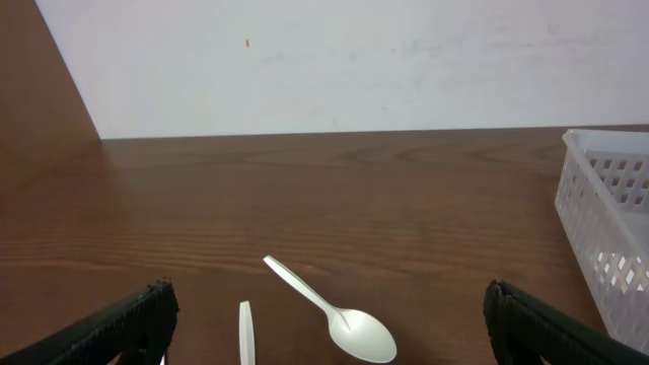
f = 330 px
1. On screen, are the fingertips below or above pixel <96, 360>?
Above
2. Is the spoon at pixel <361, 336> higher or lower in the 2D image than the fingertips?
Lower
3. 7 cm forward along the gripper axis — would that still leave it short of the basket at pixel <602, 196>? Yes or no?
Yes
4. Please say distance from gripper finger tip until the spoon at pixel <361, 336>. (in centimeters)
18.4
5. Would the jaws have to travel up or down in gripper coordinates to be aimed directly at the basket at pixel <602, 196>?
down
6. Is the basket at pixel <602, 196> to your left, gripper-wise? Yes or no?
No
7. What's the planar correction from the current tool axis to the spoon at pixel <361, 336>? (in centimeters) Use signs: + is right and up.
2.7, -14.8
